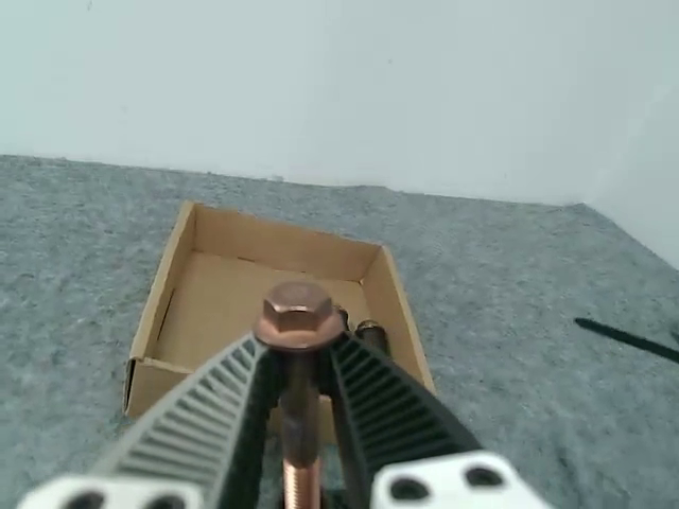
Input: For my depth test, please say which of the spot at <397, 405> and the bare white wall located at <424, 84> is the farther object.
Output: the bare white wall located at <424, 84>
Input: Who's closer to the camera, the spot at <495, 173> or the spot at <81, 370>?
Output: the spot at <81, 370>
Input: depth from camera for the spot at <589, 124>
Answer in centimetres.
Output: 64.3 cm
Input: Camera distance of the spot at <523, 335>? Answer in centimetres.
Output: 40.1 cm
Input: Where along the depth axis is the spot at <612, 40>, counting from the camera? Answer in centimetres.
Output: 57.2 cm
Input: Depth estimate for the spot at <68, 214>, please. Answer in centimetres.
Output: 38.0 cm
